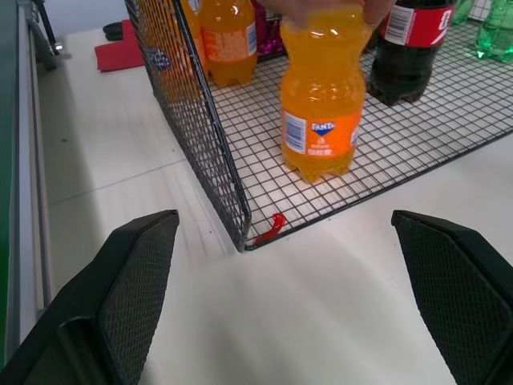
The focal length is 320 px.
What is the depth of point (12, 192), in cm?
18.0
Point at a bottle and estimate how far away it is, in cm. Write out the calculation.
Pixel: (321, 121)
Edges: (281, 92), (364, 91)
Span in pixels = √((364 − 281)² + (92 − 91)²) = 83 px
True span ≈ 5.8 cm
Distance = focal length × true span / span in pixels = 320 × 5.8 / 83 = 22.4 cm
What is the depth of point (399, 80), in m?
0.318
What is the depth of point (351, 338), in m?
0.190
